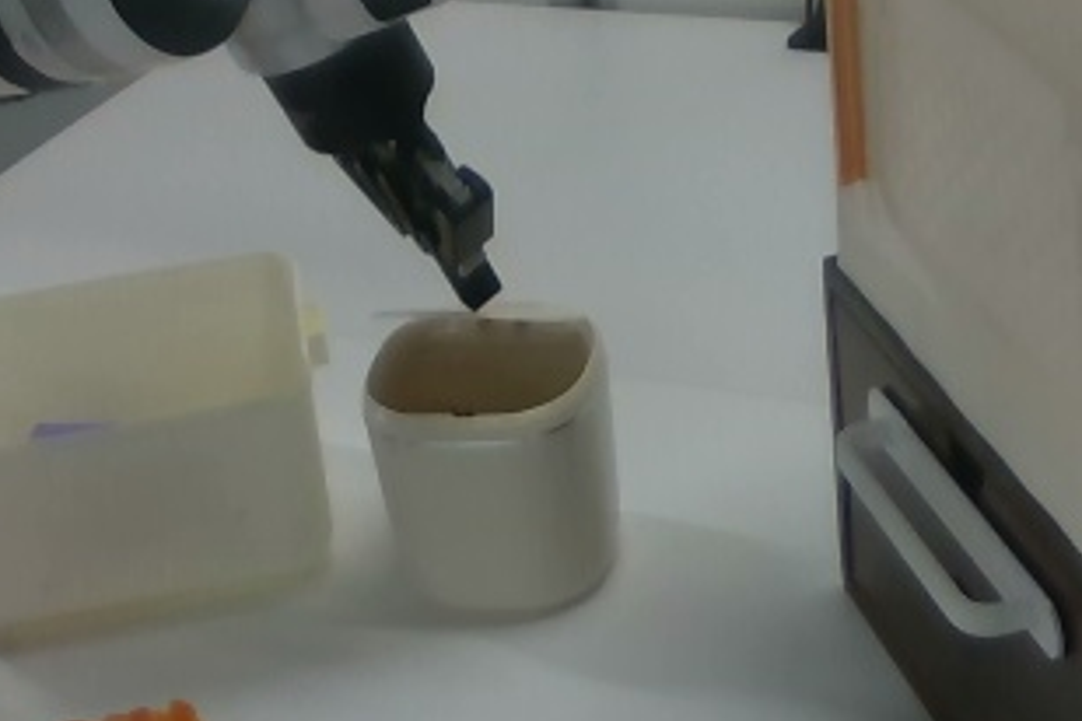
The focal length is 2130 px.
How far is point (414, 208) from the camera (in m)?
1.063
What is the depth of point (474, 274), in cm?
110.1
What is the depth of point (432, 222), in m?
1.073
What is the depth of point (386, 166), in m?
1.047
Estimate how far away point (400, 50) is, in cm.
100.9
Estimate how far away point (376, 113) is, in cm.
101.0
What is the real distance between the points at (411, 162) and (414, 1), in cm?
9.0
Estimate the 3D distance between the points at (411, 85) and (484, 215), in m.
0.076
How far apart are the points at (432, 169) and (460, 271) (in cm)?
8.3
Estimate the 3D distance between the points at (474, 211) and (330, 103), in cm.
8.8
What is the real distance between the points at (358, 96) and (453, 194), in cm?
6.6
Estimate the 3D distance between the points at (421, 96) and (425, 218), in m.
0.071
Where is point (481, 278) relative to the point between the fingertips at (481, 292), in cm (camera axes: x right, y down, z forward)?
0.0, -0.5, -2.1
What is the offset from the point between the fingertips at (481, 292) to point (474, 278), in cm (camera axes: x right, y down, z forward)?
-0.3, -0.5, -2.4
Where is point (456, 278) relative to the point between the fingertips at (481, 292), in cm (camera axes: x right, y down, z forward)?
-1.2, -0.5, -2.1
